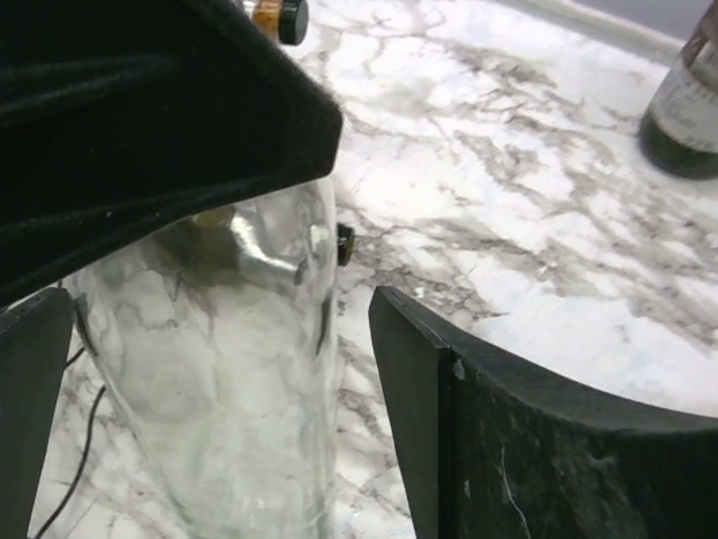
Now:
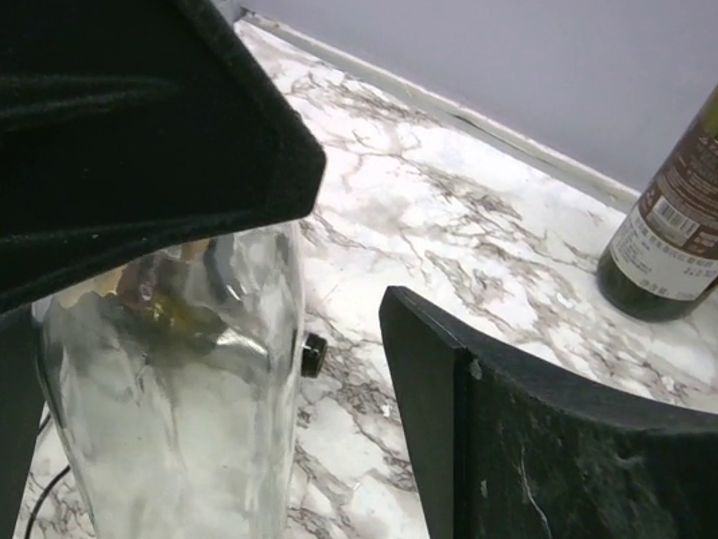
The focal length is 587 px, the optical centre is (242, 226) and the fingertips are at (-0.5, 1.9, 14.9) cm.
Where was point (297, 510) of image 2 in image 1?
[337, 390]
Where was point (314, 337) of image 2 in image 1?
[343, 227]
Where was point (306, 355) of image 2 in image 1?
[338, 248]
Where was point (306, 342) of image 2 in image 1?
[337, 235]
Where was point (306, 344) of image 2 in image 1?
[337, 236]
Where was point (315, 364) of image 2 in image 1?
[345, 252]
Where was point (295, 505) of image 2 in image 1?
[336, 387]
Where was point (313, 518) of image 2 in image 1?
[353, 396]
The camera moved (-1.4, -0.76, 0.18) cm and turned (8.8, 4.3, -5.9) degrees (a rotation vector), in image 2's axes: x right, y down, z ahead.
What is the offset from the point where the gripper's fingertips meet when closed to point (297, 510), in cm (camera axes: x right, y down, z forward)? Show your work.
Match in image 1: (337, 390)
Lens distortion: small
Without the rotation = (337, 390) rotated by (-8.8, -4.3, 5.9) degrees = (274, 498)
Shift in x = 274 - 297 = -23 px
Pixels from centre = 274 - 242 = 32 px
Depth = (focal length * move right - pixels from centre * move ahead) / shift = (587 * (-1.4) - 32 * 0.18) / (-23) = (-821.8 - 5.76) / (-23) = -827.56 / (-23) = 36.0 cm
Right of the camera ~ 3.4 cm
Down from the camera ~ 17.6 cm
Offset = (right, down, depth) - fingertips = (3.4, 17.6, 36.0) - (-0.5, 1.9, 14.9) = (3.9, 15.7, 21.1) cm
If I closed now, would that point be between the fingertips? no
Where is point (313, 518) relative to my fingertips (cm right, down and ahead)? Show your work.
Match in image 1: (353, 396)
Lens distortion: small
Without the rotation = (353, 396) rotated by (-8.8, -4.3, 5.9) degrees = (290, 506)
Shift in x = 290 - 313 = -23 px
Pixels from centre = 290 - 242 = 48 px
Depth = (focal length * move right - pixels from centre * move ahead) / shift = (587 * (-1.4) - 48 * 0.18) / (-23) = (-821.8 - 8.64) / (-23) = -830.44 / (-23) = 36.1 cm
Right of the camera = (x - centre x) * depth / focal length = (313 - 242) * 36.1 / 587 = 4.4 cm
Down from the camera = (y - centre y) * depth / focal length = (518 - 226) * 36.1 / 587 = 18.0 cm
Offset = (right, down, depth) - fingertips = (4.4, 18.0, 36.1) - (-0.5, 1.9, 14.9) = (4.9, 16.1, 21.2) cm
If I closed now, would that point be between the fingertips? no
